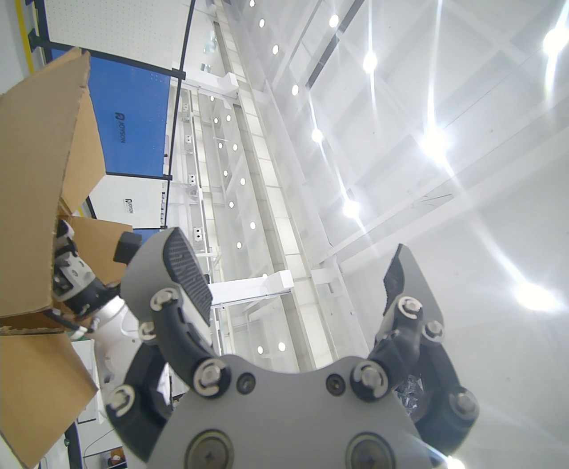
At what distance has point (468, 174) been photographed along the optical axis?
3132 millimetres

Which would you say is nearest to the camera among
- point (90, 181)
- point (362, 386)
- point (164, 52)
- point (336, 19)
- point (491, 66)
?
point (362, 386)

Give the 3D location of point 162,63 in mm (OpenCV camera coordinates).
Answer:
(-1103, -1478, 1737)

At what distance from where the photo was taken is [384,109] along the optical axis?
13.066ft

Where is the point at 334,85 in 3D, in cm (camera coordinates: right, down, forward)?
(100.5, -344.8, 479.7)

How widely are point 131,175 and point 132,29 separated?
158.0 centimetres

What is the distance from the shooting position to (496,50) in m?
2.58

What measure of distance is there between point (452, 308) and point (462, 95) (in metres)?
3.39

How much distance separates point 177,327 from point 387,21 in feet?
18.78

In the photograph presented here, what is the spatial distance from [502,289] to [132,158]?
521.4 centimetres

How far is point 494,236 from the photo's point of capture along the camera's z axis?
292.2cm

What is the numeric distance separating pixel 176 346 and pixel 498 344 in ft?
15.03

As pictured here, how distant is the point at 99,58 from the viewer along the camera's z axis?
153.2 cm

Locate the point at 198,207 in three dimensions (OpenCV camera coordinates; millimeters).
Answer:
(-3096, -907, 7131)

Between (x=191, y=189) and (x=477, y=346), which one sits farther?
(x=191, y=189)

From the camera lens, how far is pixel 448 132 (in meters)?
3.26

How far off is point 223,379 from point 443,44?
4974 mm

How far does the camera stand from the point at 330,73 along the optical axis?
4841 millimetres

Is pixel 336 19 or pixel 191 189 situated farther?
pixel 191 189

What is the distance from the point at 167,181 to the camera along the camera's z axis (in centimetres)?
280.1

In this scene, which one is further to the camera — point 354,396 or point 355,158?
point 355,158

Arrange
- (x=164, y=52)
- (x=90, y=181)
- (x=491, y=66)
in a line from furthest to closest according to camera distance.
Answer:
(x=491, y=66), (x=164, y=52), (x=90, y=181)

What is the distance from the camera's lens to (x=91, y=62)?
5.018 ft
